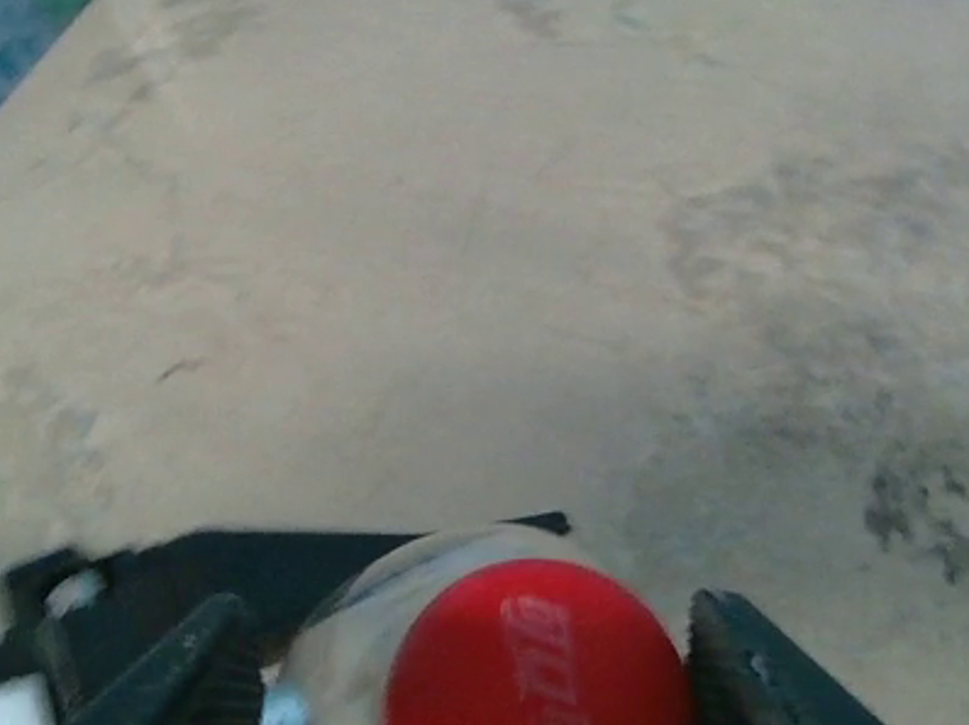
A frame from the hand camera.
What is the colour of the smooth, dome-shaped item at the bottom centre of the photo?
The dome-shaped item is red.
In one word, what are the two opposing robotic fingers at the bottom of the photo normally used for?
Grasping
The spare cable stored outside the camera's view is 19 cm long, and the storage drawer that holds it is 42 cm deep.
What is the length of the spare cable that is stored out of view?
The spare cable is 19 cm long.
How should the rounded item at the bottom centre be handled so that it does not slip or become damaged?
Gently, with even pressure.
